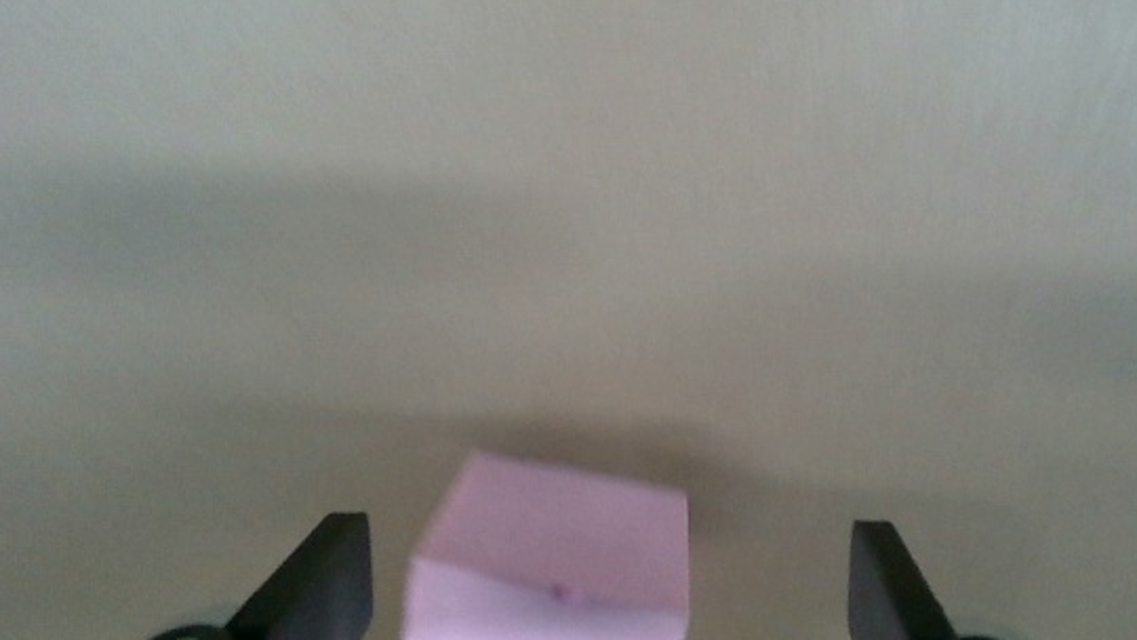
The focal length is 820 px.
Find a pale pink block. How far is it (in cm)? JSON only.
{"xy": [548, 607], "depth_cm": 17.2}
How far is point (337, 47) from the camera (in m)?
0.209
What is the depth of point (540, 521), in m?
0.196
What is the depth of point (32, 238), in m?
0.218
